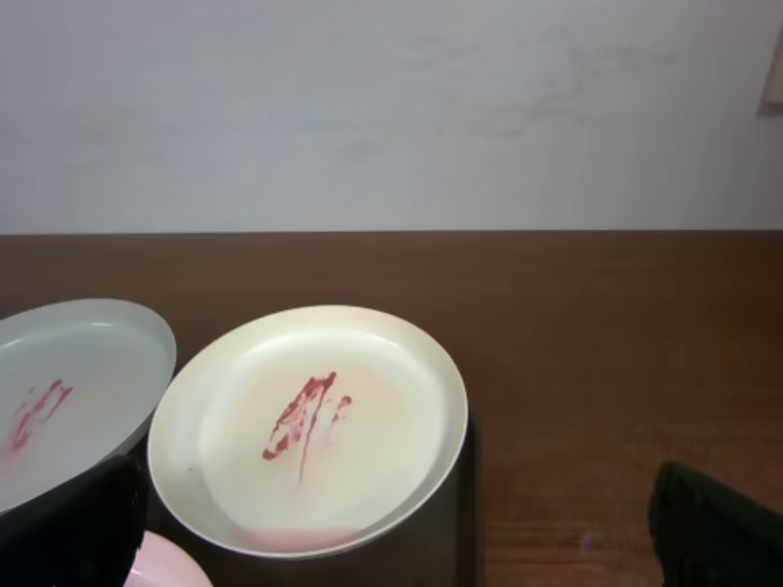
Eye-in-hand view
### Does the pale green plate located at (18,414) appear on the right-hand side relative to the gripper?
No.

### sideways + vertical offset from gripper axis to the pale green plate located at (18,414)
Left by 252 mm, down by 149 mm.

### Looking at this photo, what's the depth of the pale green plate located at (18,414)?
349 mm.

